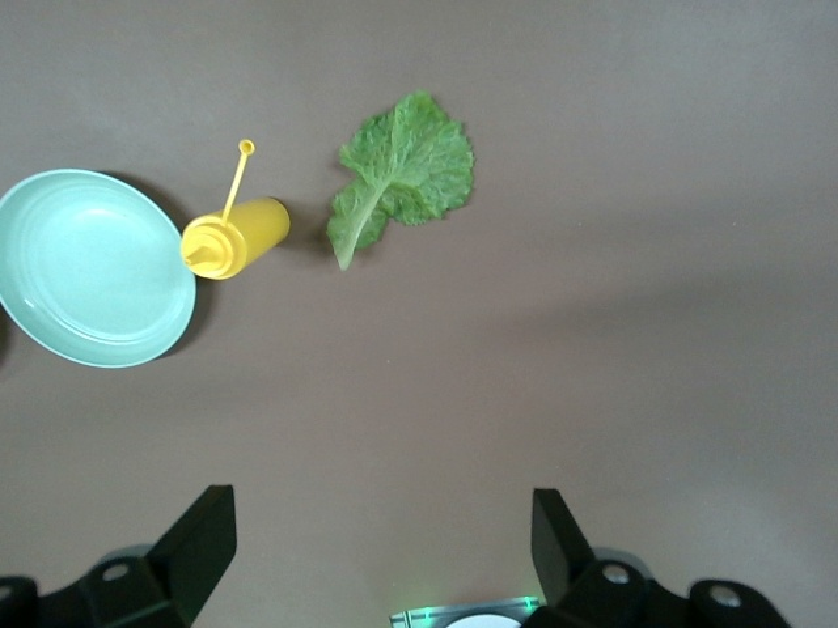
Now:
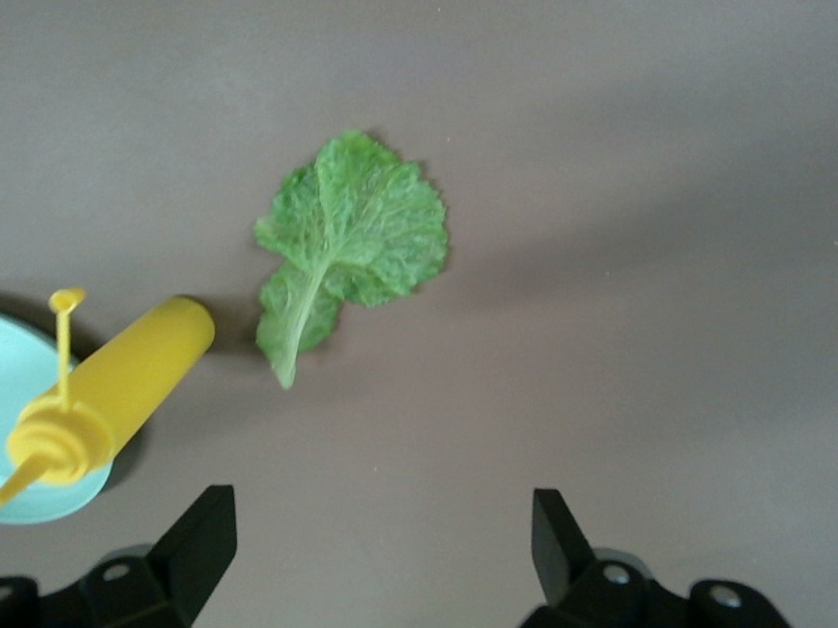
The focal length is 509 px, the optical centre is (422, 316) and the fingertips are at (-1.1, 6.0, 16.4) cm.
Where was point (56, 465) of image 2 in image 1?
[214, 257]
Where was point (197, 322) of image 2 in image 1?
[280, 216]
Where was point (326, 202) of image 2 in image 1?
[396, 137]
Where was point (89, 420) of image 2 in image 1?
[235, 235]
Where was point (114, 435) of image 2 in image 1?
[246, 251]
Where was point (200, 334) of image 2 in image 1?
[280, 226]
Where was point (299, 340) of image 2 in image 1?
[358, 235]
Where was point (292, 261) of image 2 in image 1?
[363, 177]
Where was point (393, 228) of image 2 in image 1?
[436, 166]
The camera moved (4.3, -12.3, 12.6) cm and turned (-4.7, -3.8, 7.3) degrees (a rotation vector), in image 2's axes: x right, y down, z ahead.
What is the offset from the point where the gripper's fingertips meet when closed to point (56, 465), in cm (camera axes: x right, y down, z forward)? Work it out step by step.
Same point in image 1: (214, 257)
Lens distortion: small
Corrected for the turn = (214, 257) rotated by (4.7, 3.8, -7.3) degrees = (242, 241)
Parallax in y = 241 - 465 = -224 px
Pixels from centre = 241 - 316 = -75 px
Depth = (focal length * move down - pixels from centre * move ahead) / parallax = (509 * (-12.3) - (-75) * 12.6) / (-224) = (-6260.7 - (-945)) / (-224) = -5315.7 / (-224) = 23.7 cm
Right of the camera ≈ -17.2 cm
Down from the camera ≈ 7.1 cm
From the fingertips = (right, down, depth) - fingertips = (-17.2, 7.1, 23.7) - (-1.1, 6.0, 16.4) = (-16.1, 1.1, 7.3) cm
Between the fingers? no
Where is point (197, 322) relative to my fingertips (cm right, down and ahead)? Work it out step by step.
Same point in image 1: (280, 216)
Lens distortion: small
Corrected for the turn = (280, 216) rotated by (4.7, 3.8, -7.3) degrees = (299, 191)
Parallax in y = 191 - 322 = -131 px
Pixels from centre = 191 - 316 = -125 px
Depth = (focal length * move down - pixels from centre * move ahead) / parallax = (509 * (-12.3) - (-125) * 12.6) / (-131) = (-6260.7 - (-1575)) / (-131) = -4685.7 / (-131) = 35.8 cm
Right of the camera = (x - centre x) * depth / focal length = (197 - 422) * 35.8 / 509 = -15.8 cm
Down from the camera = (y - centre y) * depth / focal length = (322 - 316) * 35.8 / 509 = 0.4 cm
From the fingertips = (right, down, depth) - fingertips = (-15.8, 0.4, 35.8) - (-1.1, 6.0, 16.4) = (-14.7, -5.6, 19.4) cm
Between the fingers? no
